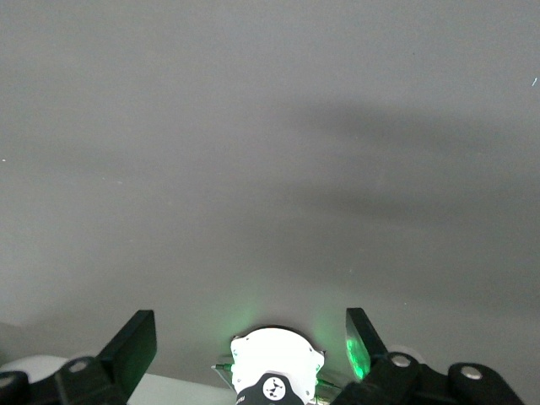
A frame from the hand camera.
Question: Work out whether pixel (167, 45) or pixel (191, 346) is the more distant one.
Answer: pixel (191, 346)

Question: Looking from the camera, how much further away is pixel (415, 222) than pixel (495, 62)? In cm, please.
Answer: ~11.3 centimetres

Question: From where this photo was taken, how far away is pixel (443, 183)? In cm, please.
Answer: ~43.1 centimetres

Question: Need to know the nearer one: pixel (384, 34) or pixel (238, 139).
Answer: pixel (384, 34)

